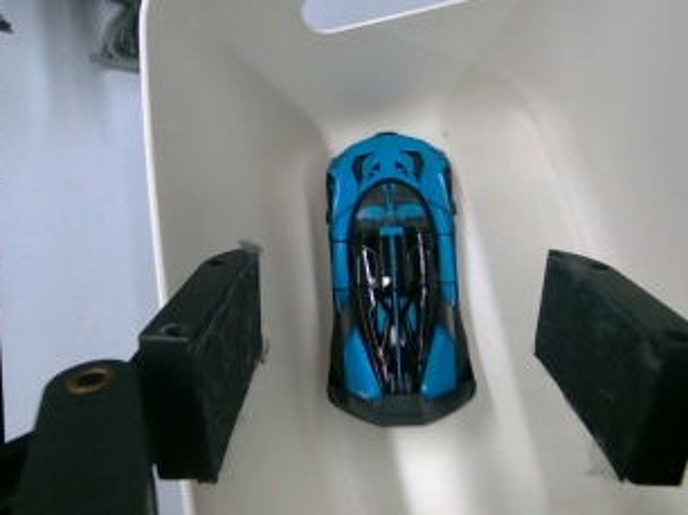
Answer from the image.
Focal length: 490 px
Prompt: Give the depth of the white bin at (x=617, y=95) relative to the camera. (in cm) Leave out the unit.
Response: 22.7

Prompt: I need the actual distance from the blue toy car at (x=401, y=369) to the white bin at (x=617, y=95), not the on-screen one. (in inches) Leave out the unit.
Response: 6.4

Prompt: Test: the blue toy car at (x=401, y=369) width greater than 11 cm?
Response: no

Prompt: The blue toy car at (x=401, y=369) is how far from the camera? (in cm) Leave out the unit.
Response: 22.5

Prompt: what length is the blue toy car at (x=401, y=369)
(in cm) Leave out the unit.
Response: 14.8

